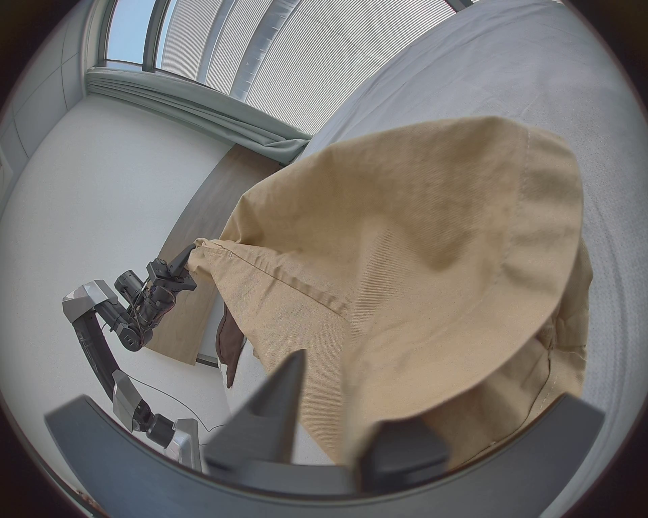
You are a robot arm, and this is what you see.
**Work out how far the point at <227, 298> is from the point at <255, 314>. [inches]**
2.2 in

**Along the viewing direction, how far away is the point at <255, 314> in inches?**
6.2 in

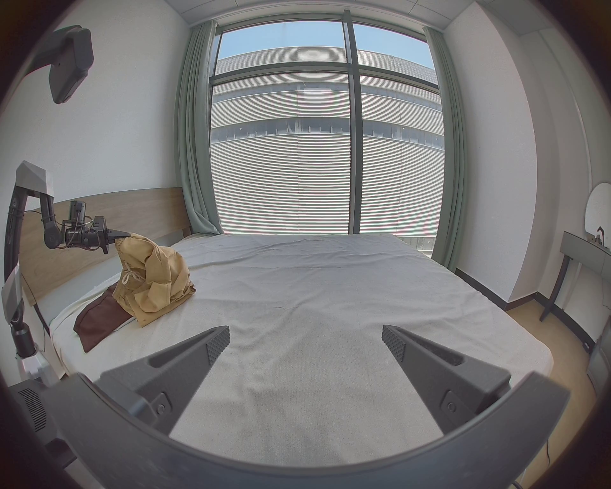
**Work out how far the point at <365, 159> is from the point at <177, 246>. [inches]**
67.8 in

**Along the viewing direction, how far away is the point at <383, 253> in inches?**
38.5 in

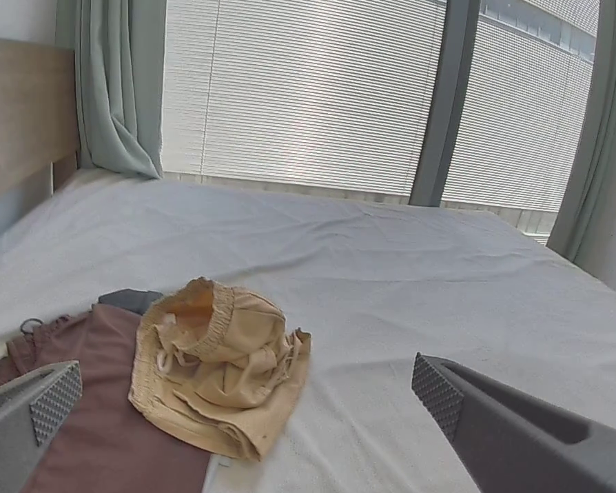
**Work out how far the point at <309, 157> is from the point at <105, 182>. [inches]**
34.2 in

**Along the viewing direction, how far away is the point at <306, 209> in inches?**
52.5 in

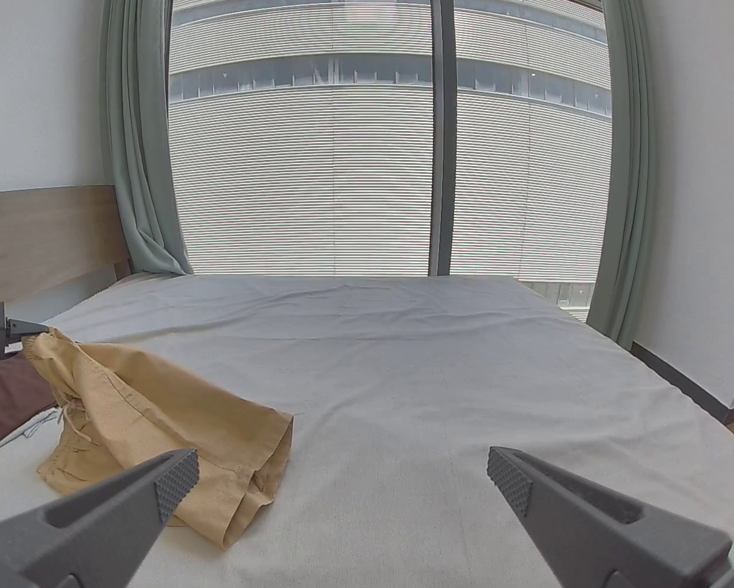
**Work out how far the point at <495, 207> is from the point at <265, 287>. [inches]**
44.4 in

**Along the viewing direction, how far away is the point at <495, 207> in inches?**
56.4 in

